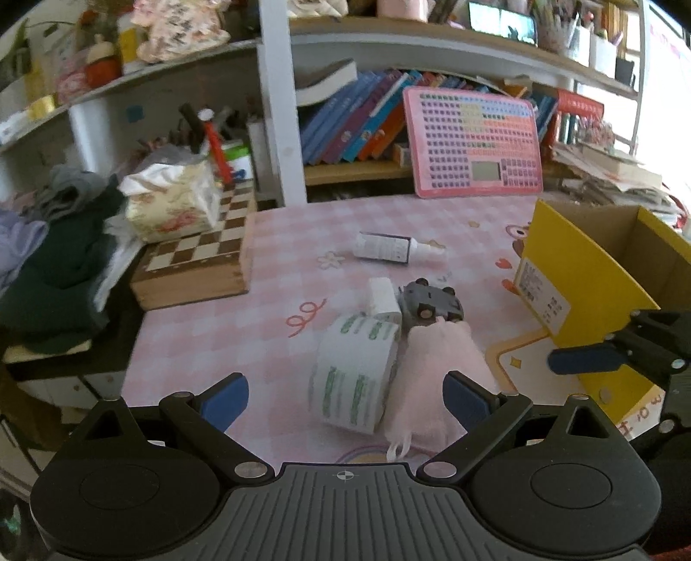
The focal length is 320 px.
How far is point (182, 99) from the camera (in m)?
0.60
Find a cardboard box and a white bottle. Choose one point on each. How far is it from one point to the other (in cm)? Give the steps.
Cardboard box: pixel (591, 263), depth ≈ 22.4 cm
White bottle: pixel (370, 246), depth ≈ 39.1 cm
Offset in the image plane ≈ 18.9 cm
Depth offset = 39.1 − 22.4 = 16.7 cm
Straight-line distance = √(offset in the image plane² + depth offset²) = √(18.9² + 16.7²) = 25.2 cm
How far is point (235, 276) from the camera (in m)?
0.35
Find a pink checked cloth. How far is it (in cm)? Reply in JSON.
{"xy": [308, 279], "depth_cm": 38.2}
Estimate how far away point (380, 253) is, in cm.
39.1
